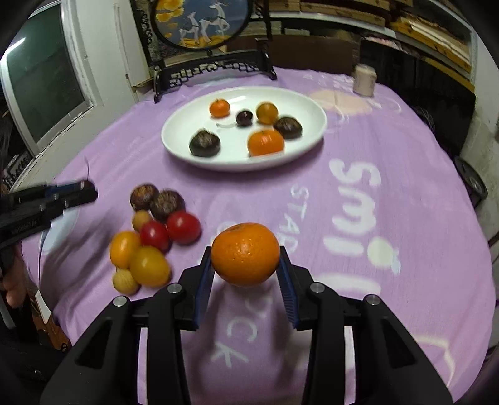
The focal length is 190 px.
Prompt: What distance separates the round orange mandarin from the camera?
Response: 9.8 cm from the camera.

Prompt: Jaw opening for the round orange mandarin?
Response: I'd estimate 3.9 cm.

